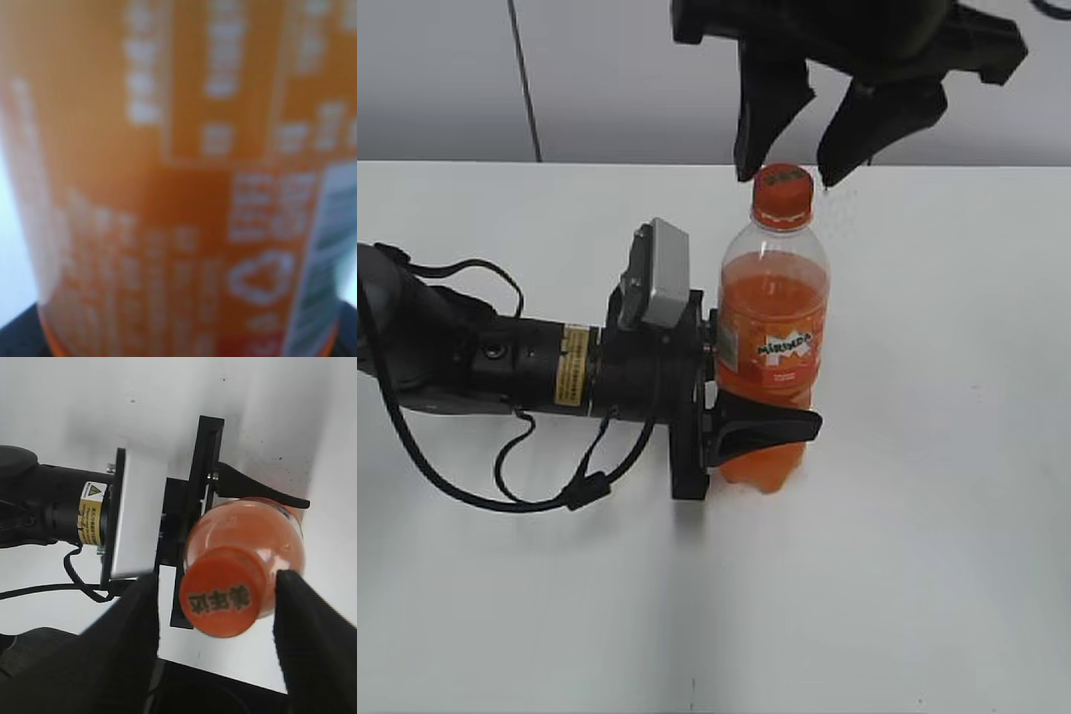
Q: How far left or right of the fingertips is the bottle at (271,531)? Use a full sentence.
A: Centering the tool tip on the bottle at (271,531) calls for a sideways translation of 2.4 centimetres right.
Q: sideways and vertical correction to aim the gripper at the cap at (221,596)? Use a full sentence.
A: The gripper is lined up with the cap at (221,596) once it moves 0.1 centimetres right and 0.2 centimetres up.
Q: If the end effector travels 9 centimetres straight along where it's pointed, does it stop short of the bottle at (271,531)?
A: No
